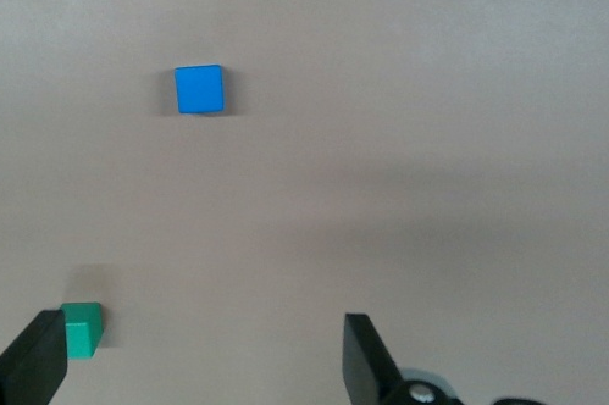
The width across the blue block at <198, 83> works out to 5 centimetres.
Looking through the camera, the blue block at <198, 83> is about 51 centimetres away.
